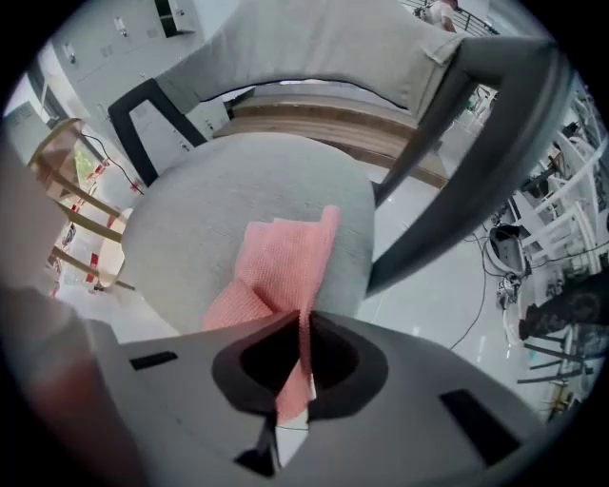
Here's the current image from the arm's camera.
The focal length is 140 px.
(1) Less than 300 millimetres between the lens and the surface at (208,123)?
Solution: no
